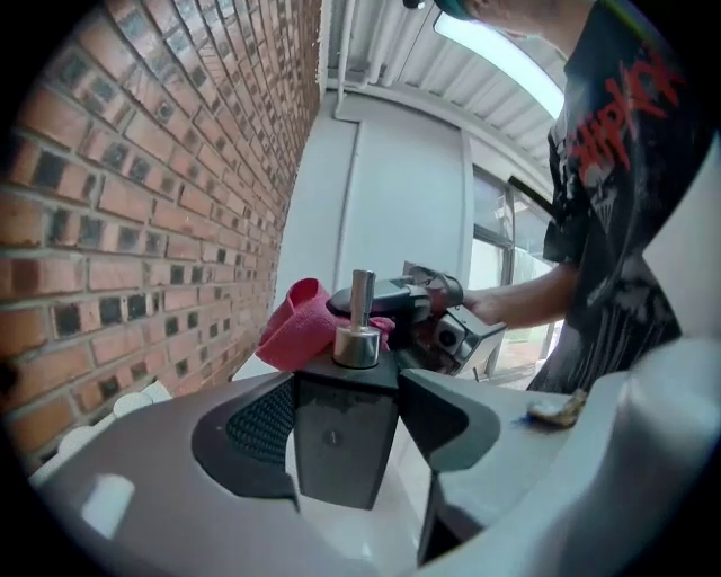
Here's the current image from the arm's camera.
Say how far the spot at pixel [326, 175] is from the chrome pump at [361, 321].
around 125.8 cm
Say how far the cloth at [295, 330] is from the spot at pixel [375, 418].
around 9.1 cm
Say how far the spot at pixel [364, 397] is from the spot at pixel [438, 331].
around 12.0 cm
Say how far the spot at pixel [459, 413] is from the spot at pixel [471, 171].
around 181.9 cm
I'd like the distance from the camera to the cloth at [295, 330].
around 13.2 cm
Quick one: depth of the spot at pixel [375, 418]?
around 7.0 cm
